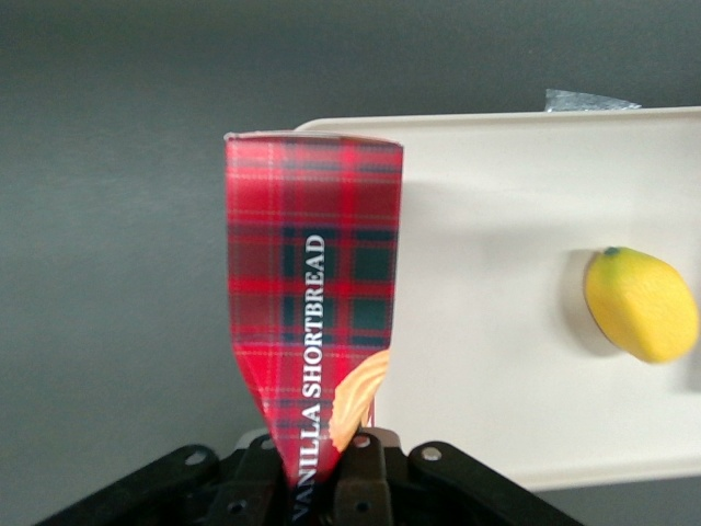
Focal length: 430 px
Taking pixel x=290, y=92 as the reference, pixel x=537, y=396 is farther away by 4.7 cm.
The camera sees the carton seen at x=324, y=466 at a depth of 10.5 cm.
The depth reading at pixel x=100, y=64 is 25.5 cm.
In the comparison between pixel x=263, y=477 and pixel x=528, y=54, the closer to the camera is pixel x=263, y=477.
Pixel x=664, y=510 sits 34.0 cm from the camera.
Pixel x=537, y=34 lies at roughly 27.3 cm from the camera.
